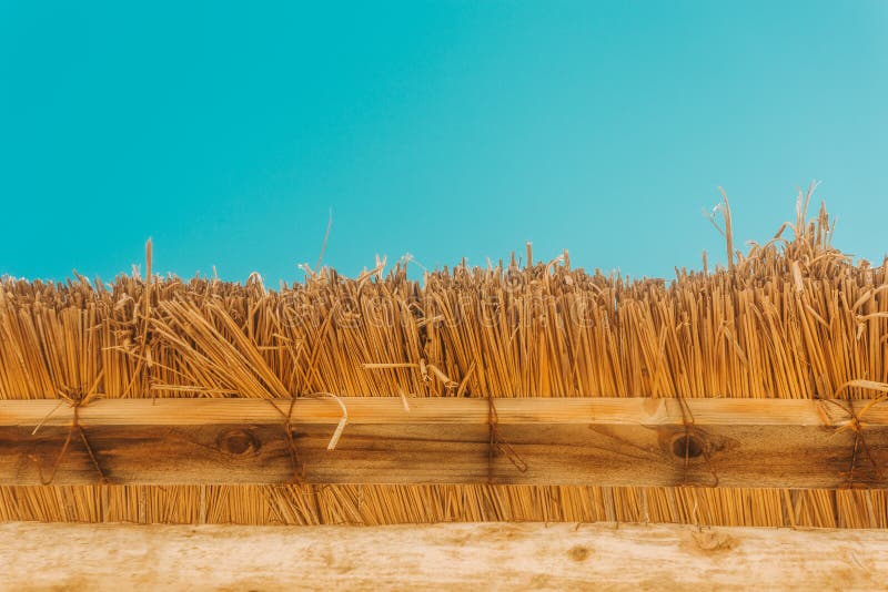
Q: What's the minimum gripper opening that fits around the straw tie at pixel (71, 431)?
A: About 5.9 cm.
